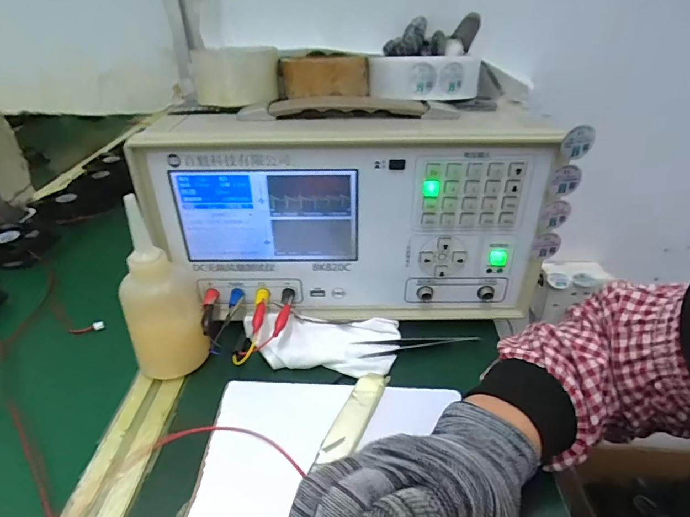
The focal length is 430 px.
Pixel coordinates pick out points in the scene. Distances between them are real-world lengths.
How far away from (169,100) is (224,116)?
167 mm

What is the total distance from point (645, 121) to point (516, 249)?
0.783 feet

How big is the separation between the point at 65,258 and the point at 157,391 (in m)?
0.271

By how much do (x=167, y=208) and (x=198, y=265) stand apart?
62mm

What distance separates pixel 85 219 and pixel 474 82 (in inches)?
21.58

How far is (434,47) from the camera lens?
1.337 feet

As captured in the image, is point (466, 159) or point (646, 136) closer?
point (466, 159)

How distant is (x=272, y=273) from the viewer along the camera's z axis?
1.355 feet

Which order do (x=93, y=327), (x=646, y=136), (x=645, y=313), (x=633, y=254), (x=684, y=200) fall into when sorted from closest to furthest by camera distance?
(x=645, y=313) → (x=93, y=327) → (x=646, y=136) → (x=684, y=200) → (x=633, y=254)

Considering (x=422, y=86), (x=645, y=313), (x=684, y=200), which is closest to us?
(x=645, y=313)

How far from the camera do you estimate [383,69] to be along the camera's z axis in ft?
1.359

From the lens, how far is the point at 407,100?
396mm

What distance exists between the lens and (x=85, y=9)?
457 millimetres

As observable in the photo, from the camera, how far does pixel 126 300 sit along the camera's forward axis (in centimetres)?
35.6

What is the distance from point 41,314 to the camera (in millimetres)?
457

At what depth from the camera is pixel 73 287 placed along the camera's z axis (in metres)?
0.492

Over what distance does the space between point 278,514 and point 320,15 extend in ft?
1.682

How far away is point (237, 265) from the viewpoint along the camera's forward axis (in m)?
0.409

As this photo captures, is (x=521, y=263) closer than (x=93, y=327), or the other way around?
(x=521, y=263)

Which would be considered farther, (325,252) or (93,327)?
(93,327)

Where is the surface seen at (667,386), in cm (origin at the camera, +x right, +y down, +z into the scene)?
(21.2, 8.4, 28.3)

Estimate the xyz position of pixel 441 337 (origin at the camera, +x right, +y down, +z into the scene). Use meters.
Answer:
(0.093, 0.076, 0.414)

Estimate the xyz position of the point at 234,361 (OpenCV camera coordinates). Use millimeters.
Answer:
(-96, 89, 373)
